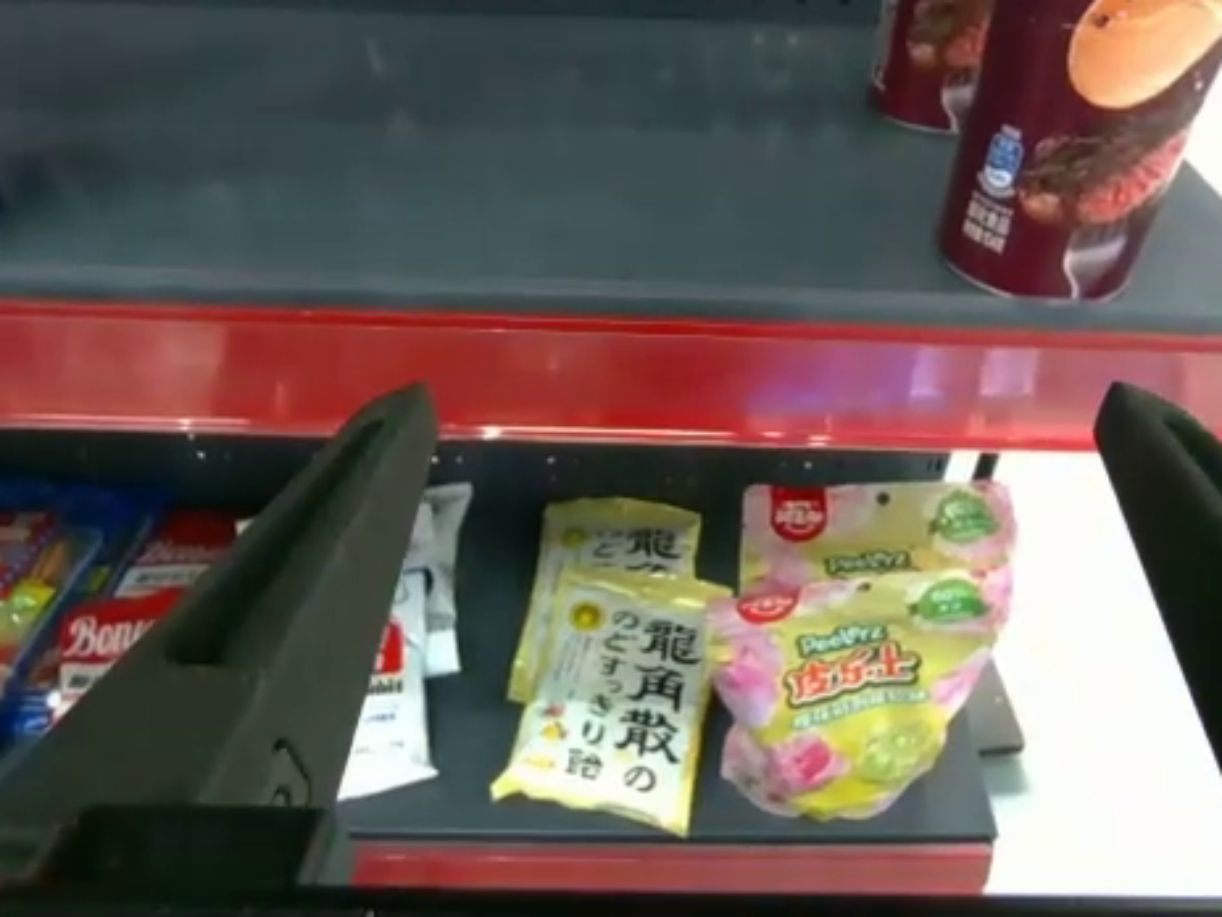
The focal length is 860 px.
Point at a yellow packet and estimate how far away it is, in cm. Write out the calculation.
Location: (612, 715)
Edges: (542, 679), (705, 710)
Span in the image = sqrt((705 - 542)^2 + (710 - 679)^2) = 166 px
Real span: about 11.8 cm
Distance from the camera = focal length * real span / span in the image = 860 * 11.8 / 166 = 61.1 cm
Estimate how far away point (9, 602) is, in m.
0.638
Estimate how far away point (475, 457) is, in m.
0.739
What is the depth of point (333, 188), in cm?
30.7
